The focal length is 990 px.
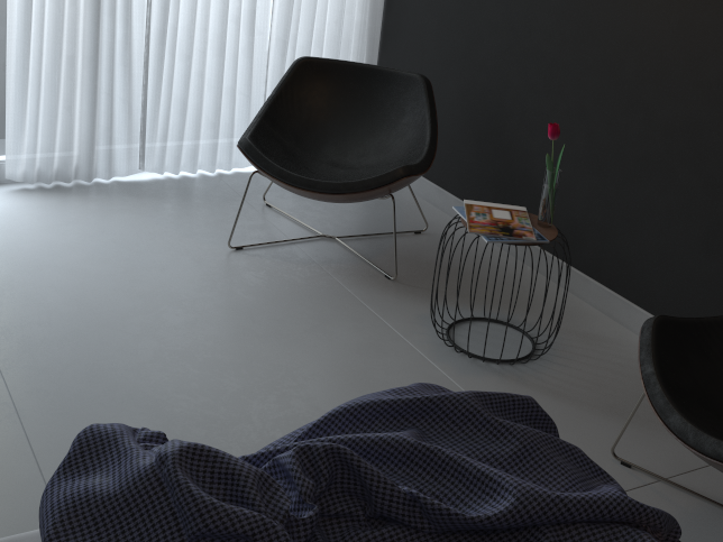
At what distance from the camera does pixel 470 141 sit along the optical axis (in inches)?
174

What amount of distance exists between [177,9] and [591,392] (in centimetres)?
244

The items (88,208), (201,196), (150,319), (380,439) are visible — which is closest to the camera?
(380,439)

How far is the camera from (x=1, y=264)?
3633mm

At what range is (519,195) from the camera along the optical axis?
418cm

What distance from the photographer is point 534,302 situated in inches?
152

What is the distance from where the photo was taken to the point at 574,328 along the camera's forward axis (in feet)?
12.1

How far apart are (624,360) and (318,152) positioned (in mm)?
1514

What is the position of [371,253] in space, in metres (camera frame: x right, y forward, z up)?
(0.04, 4.12, 0.08)

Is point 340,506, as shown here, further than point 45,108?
No

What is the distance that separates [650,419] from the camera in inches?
125

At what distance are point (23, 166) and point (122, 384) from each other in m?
1.71

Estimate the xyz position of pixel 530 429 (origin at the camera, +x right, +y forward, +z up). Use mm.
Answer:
(307, 1874, -283)

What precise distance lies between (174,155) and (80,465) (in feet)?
10.2

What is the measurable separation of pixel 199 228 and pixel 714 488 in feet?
7.28

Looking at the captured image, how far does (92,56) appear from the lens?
422 centimetres

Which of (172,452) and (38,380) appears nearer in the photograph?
(172,452)

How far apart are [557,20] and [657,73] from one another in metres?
0.55

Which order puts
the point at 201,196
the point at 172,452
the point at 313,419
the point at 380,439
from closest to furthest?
the point at 172,452 → the point at 380,439 → the point at 313,419 → the point at 201,196

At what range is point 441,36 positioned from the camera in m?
4.50

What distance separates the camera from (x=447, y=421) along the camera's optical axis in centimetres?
188

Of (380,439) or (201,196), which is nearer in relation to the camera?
(380,439)

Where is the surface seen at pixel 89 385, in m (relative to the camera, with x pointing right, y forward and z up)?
(-0.80, 2.98, -0.33)
